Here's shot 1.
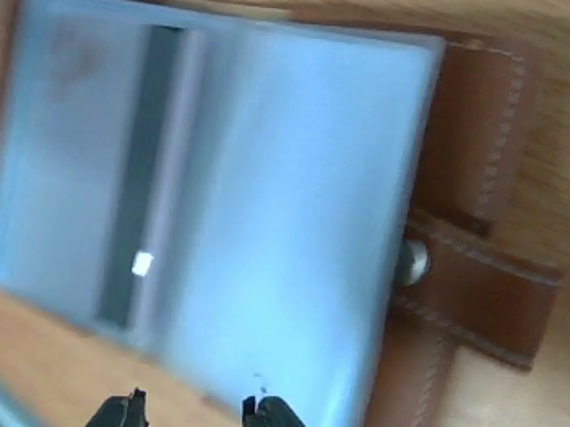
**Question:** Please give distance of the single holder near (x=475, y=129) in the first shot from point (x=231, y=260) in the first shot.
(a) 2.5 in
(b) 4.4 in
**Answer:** a

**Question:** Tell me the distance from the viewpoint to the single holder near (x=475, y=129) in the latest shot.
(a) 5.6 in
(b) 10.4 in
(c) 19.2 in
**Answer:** a

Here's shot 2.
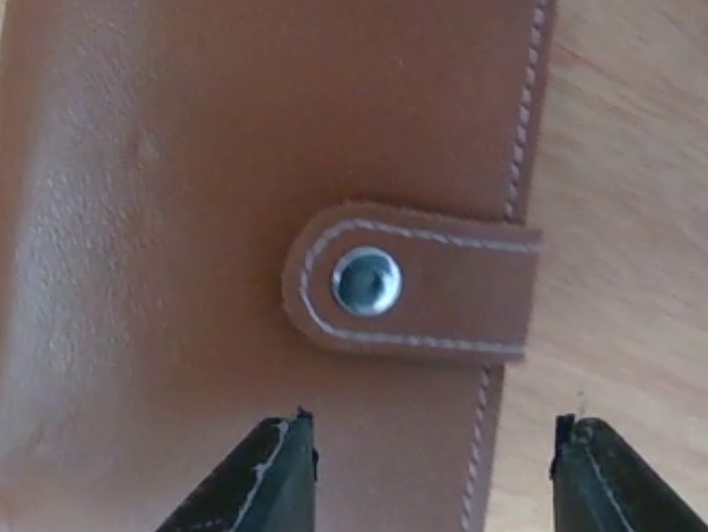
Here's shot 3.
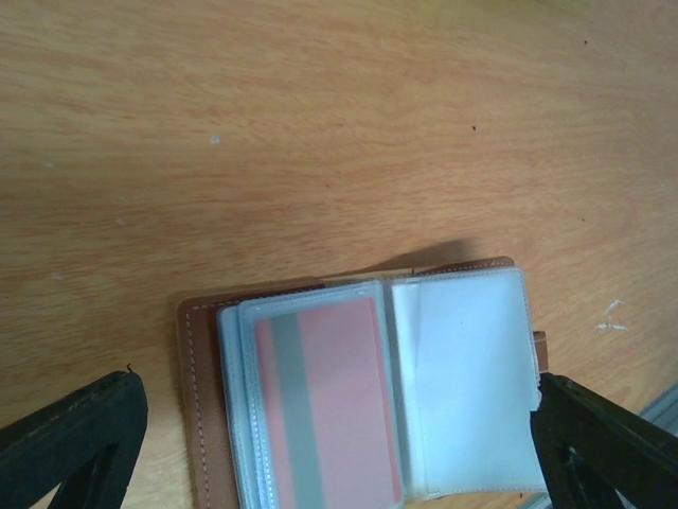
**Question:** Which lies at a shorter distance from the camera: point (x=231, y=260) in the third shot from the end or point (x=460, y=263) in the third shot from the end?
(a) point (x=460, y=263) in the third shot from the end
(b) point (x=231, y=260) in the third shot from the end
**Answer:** a

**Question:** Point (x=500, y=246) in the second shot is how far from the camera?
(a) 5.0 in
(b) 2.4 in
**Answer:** a

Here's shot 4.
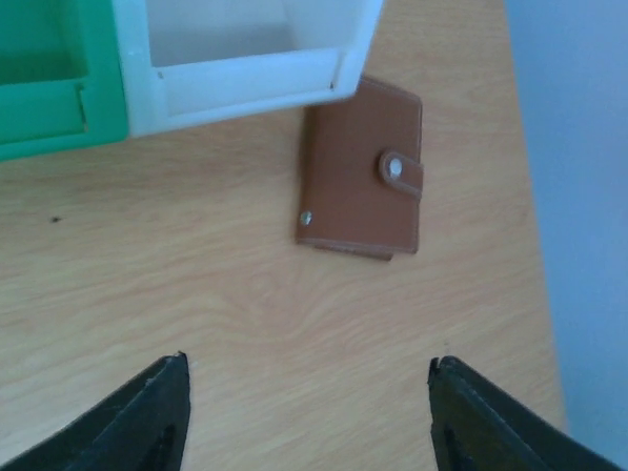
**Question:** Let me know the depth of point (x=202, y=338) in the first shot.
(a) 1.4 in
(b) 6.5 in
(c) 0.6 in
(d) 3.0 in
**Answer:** b

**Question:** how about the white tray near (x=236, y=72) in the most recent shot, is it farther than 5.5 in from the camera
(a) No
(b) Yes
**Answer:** b

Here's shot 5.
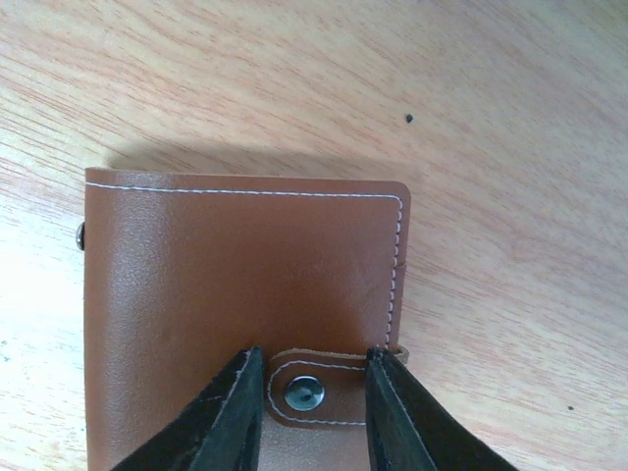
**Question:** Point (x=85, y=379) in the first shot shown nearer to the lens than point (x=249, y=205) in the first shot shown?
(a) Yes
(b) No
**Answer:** b

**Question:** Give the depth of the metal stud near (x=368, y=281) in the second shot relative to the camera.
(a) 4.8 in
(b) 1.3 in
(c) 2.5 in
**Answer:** a

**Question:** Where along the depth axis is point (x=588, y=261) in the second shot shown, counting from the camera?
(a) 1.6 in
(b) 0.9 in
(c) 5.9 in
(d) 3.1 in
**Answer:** c

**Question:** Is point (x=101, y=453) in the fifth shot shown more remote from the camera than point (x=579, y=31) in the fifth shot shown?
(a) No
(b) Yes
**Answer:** a

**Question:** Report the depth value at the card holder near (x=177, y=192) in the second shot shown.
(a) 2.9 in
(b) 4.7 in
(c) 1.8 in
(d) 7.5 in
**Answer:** b

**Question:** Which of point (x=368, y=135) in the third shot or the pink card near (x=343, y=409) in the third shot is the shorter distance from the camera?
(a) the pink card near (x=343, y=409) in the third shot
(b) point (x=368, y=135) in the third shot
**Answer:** a

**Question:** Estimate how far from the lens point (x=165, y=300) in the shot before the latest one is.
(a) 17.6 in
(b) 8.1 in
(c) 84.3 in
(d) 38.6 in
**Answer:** b

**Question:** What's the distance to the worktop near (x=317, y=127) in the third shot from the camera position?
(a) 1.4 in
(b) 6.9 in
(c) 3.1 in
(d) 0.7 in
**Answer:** b

